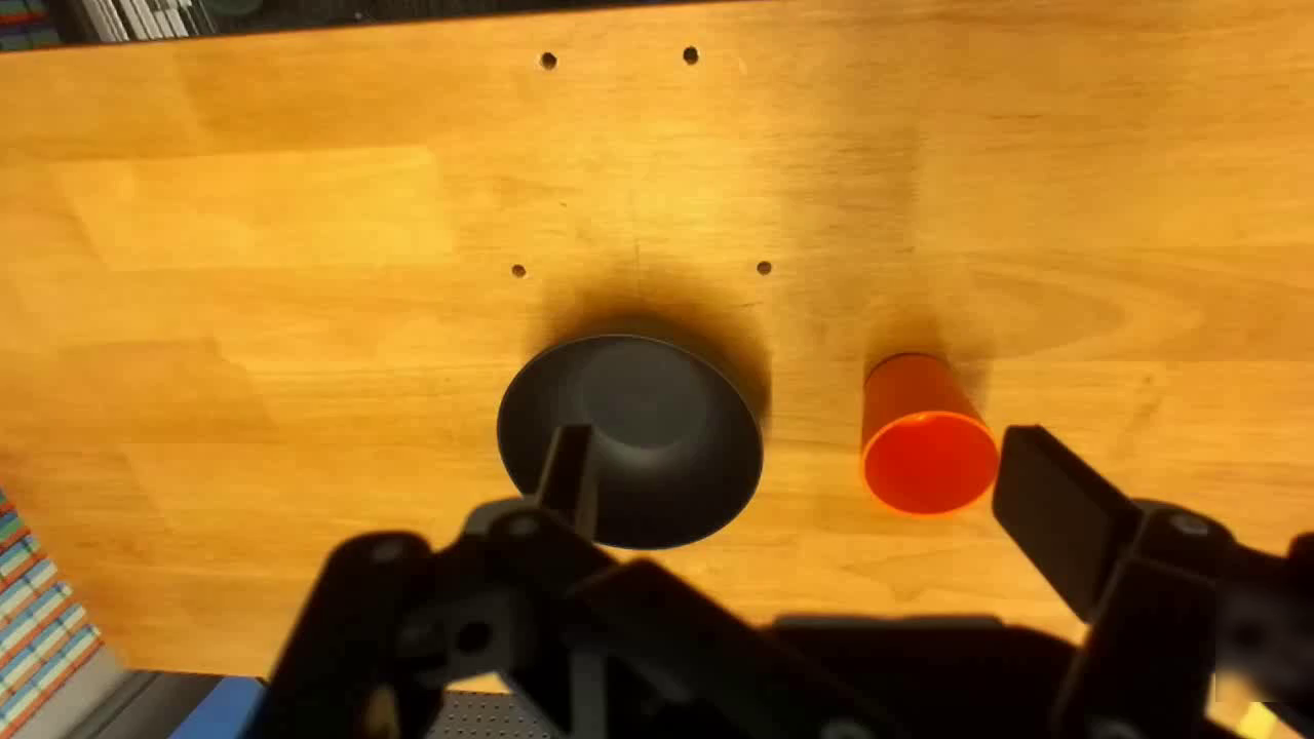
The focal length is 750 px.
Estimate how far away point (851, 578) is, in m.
0.604
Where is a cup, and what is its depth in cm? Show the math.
Pixel: (928, 442)
Edges: (930, 356), (930, 515)
Apparent size = 515 - 356 = 159 px
Physical size ≈ 9.9 cm
Distance = focal length · physical size / apparent size = 750 · 9.9 / 159 = 46.7 cm
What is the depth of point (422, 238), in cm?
49.6
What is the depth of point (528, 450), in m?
0.512
